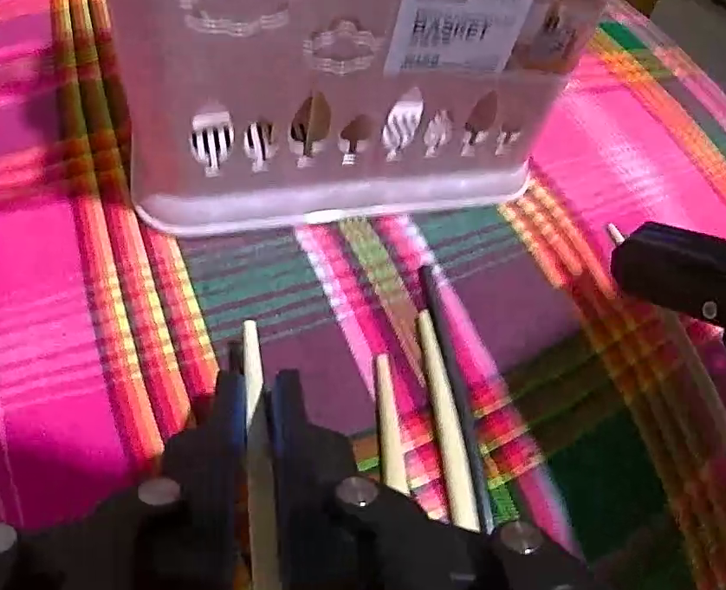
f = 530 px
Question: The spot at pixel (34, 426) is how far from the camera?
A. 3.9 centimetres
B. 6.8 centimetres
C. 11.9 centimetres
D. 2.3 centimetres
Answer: C.

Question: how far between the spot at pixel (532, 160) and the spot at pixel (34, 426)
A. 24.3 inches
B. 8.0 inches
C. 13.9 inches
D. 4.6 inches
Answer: B.

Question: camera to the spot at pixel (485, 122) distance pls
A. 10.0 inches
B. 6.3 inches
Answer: B.

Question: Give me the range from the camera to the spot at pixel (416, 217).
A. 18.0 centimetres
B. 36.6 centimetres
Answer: A.

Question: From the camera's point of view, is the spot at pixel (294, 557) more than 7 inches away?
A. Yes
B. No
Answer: B.

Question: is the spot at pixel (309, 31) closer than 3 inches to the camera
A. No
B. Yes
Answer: A.

